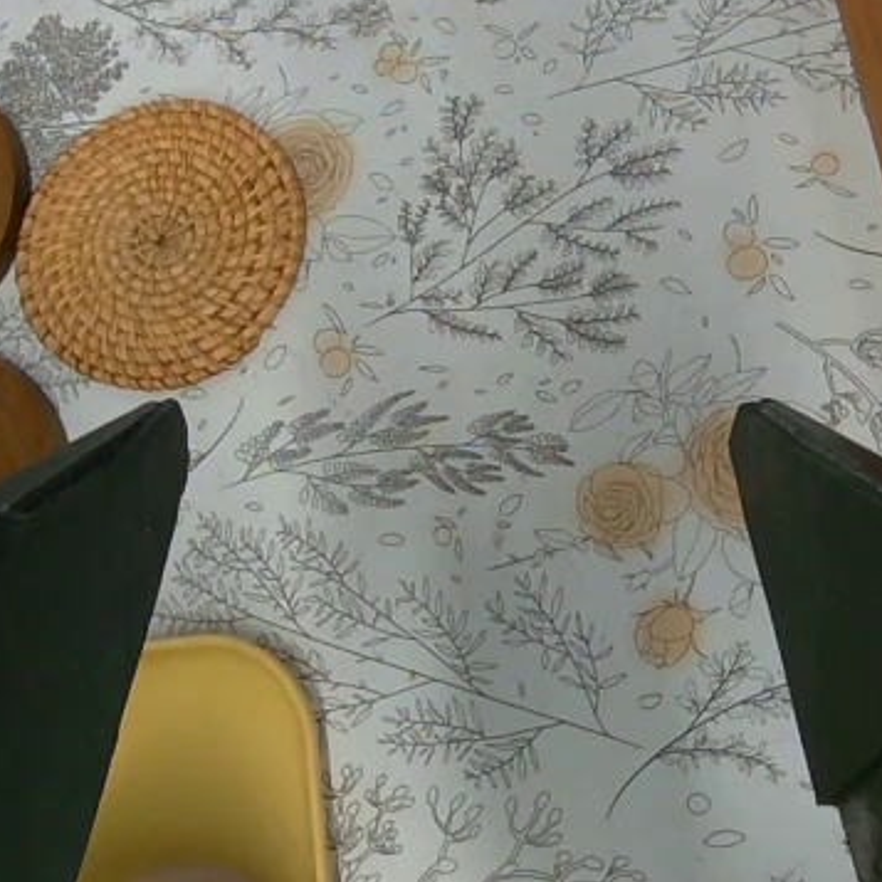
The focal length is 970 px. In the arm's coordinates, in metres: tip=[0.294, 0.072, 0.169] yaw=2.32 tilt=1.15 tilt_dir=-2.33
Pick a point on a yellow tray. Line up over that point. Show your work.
Yellow tray: at (216, 777)
Going straight down, the gripper lands at: (545, 499)
Offset right in the image ~ -0.103 m
Offset up in the image ~ -0.083 m
Image right, in the arm's axes = (cos(yaw), sin(yaw)) = (cos(2.32), sin(2.32)) = (-0.681, 0.732)
Image up, in the arm's axes = (-sin(yaw), cos(yaw)) = (-0.732, -0.681)
Move = offset right * image right + offset up * image up = -0.103 * (-0.681, 0.732) + (-0.083) * (-0.732, -0.681) = (0.131, -0.019) m
New position = tip + move = (0.294, 0.072) + (0.131, -0.019) = (0.425, 0.053) m
Distance to move = sqrt(0.131**2 + (-0.019)**2) = 0.132 m
Lined up before the move (within 0.02 m)? 0.132 >= 0.02, so no
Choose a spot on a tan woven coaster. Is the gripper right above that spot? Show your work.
Tan woven coaster: at (166, 226)
Going straight down, the gripper lands at: (545, 499)
Offset right in the image ~ -0.130 m
Offset up in the image ~ 0.096 m
Image right, in the arm's axes = (cos(yaw), sin(yaw)) = (cos(2.32), sin(2.32)) = (-0.681, 0.732)
Image up, in the arm's axes = (-sin(yaw), cos(yaw)) = (-0.732, -0.681)
Move = offset right * image right + offset up * image up = -0.130 * (-0.681, 0.732) + 0.096 * (-0.732, -0.681) = (0.018, -0.161) m
New position = tip + move = (0.294, 0.072) + (0.018, -0.161) = (0.312, -0.089) m
Distance to move = sqrt(0.018**2 + (-0.161)**2) = 0.162 m
Lined up (within 0.02 m)? 0.162 >= 0.02, so no
